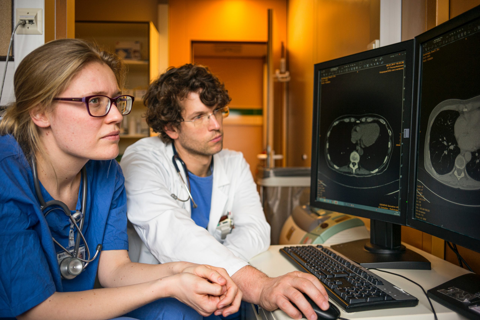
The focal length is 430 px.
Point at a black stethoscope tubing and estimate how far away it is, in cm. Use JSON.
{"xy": [68, 214], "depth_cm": 92.0}
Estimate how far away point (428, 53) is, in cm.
92.6
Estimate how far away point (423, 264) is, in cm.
100.8
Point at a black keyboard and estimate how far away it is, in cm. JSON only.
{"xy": [348, 280], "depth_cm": 87.7}
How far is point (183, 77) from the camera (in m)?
1.50
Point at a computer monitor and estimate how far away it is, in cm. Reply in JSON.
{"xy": [366, 149], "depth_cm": 107.4}
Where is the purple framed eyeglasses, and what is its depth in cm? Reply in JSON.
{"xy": [103, 103], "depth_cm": 94.5}
